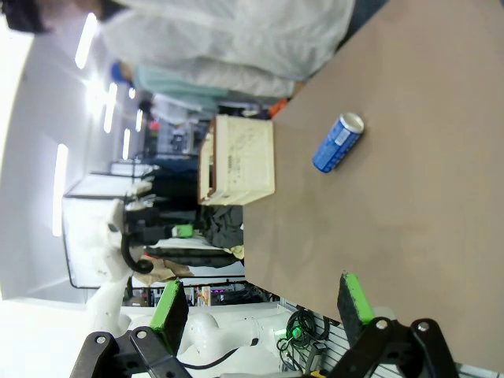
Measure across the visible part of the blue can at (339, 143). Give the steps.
Actual size ≈ 5.0 cm
Edges: (327, 135), (349, 150)
Apparent size = √((349 - 327)² + (150 - 135)²) = 27 px
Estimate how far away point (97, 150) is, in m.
3.11
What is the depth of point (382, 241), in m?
0.45
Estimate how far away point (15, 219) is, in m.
1.71
